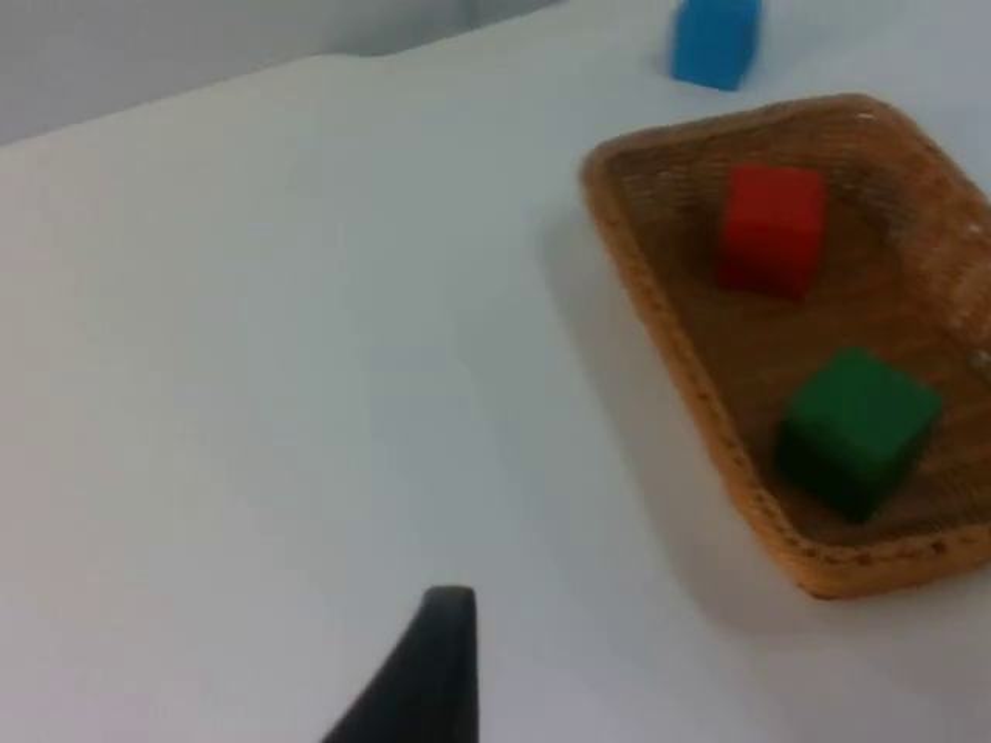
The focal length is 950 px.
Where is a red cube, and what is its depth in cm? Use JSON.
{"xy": [776, 209], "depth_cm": 50.7}
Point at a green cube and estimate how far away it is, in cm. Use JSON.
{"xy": [858, 421], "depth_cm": 41.4}
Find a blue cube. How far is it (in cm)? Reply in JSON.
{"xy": [717, 31], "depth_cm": 65.1}
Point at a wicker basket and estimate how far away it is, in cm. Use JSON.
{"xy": [903, 285], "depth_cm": 53.7}
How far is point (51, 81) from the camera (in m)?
0.68
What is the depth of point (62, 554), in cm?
46.3
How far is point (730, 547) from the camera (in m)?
0.45
